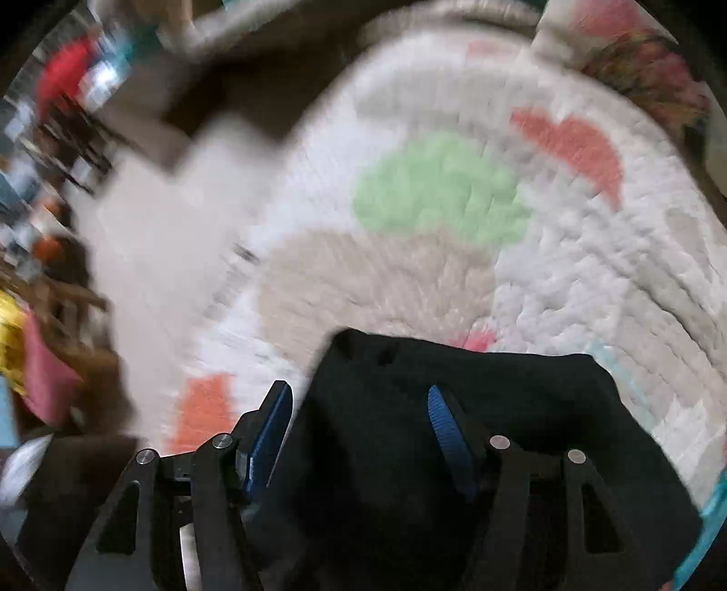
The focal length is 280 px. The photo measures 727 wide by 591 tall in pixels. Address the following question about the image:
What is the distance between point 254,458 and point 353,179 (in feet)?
0.472

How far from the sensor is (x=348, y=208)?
0.143 metres

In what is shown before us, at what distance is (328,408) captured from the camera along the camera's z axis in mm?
130

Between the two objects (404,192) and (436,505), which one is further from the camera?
(404,192)

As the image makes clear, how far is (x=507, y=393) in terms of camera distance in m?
0.111

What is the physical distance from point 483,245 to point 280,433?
0.123m

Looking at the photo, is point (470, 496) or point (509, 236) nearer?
point (470, 496)

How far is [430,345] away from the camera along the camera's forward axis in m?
0.124

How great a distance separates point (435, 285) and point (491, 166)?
0.077m

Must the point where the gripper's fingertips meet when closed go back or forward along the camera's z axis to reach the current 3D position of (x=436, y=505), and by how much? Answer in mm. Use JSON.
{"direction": "back", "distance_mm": 26}

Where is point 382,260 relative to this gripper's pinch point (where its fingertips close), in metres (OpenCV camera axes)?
(0.010, -0.062, 0.005)

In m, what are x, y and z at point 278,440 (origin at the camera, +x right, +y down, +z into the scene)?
(-0.030, 0.048, 0.094)

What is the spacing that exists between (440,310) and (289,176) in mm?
128

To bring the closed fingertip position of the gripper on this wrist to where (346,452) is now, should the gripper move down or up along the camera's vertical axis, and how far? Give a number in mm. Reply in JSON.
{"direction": "down", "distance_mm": 31}

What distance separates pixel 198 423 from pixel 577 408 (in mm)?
222

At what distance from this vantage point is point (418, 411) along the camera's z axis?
4.72 inches

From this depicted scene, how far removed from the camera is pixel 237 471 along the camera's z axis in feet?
0.219

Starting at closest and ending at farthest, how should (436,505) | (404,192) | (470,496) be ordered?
(470,496) < (436,505) < (404,192)

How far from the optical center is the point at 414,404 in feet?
0.398

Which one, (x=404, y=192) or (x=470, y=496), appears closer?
(x=470, y=496)

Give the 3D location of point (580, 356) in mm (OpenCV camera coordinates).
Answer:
(109, 22, 105)

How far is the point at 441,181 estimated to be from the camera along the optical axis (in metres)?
0.132

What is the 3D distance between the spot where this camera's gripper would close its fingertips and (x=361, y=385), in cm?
0.2

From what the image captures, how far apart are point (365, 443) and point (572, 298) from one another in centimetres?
12.6

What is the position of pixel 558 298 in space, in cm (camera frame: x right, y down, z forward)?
(9.8, -0.7, 11.2)

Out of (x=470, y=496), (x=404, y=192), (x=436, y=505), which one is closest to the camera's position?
(x=470, y=496)

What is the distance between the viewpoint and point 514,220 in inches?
4.76
